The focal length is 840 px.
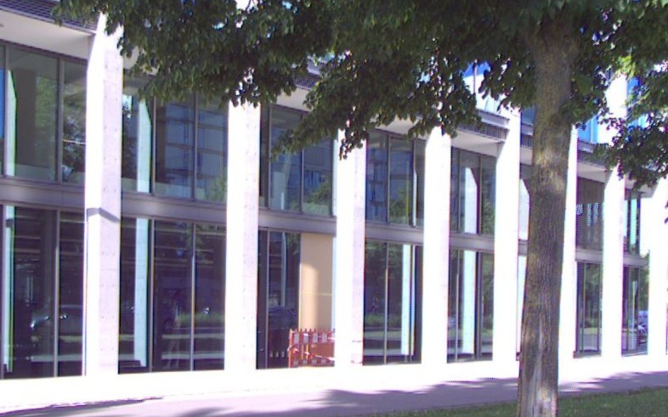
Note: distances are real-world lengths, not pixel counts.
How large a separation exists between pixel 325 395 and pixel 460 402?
2200 mm

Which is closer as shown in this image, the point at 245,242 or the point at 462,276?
the point at 245,242

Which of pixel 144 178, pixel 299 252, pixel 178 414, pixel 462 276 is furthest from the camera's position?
pixel 462 276

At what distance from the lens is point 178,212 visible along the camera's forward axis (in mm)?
19571

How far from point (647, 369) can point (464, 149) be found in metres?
9.19

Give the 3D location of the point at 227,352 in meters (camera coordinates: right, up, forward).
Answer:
(-2.39, -3.09, 18.63)

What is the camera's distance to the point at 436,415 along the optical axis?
11.7m

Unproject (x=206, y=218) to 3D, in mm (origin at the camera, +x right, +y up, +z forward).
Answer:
(-3137, -237, 20499)

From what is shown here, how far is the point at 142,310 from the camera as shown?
2100 cm

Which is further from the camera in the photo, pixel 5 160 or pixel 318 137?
pixel 5 160

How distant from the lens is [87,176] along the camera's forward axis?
16.1 metres

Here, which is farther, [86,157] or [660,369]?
[660,369]

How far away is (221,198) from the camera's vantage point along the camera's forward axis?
20855mm

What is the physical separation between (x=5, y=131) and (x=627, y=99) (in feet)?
42.9

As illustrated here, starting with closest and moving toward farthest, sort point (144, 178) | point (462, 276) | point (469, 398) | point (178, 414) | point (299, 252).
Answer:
point (178, 414), point (469, 398), point (144, 178), point (299, 252), point (462, 276)

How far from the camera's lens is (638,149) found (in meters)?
15.1

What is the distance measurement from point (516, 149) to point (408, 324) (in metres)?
6.61

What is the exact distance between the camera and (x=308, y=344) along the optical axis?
2260 cm

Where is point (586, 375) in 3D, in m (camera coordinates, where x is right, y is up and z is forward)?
(5.92, -3.86, 20.79)

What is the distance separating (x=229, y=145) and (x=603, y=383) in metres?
9.58

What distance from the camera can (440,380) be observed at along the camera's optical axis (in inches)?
709

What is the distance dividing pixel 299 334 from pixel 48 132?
17.2m

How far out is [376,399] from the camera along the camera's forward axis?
45.3 ft
